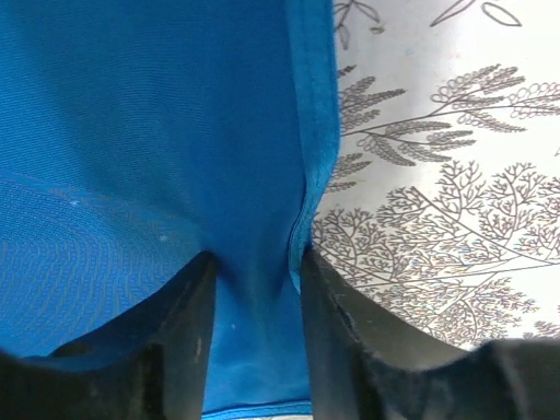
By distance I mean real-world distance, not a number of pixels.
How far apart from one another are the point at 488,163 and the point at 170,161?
0.083m

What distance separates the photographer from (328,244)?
14.7 cm

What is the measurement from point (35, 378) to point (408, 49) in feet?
0.307

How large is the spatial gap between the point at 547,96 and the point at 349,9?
0.054 meters

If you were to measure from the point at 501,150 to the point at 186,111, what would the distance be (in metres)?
0.081

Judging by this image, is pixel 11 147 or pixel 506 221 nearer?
pixel 11 147

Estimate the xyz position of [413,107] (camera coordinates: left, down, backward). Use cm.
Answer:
(-3.2, -2.4, -11.3)

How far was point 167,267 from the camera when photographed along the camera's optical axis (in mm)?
148

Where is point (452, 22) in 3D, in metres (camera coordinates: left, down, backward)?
(-0.035, -0.039, -0.098)

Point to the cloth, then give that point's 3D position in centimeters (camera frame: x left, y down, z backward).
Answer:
(43, 109), at (5.4, -2.3, -10.4)

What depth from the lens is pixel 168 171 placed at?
119 millimetres

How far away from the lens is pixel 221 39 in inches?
3.76

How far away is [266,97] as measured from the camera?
0.346 feet

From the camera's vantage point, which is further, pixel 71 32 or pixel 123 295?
pixel 123 295

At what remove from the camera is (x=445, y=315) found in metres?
0.180

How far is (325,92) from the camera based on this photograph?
4.15 inches

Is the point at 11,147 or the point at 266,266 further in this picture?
the point at 266,266

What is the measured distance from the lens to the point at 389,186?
13.1 cm
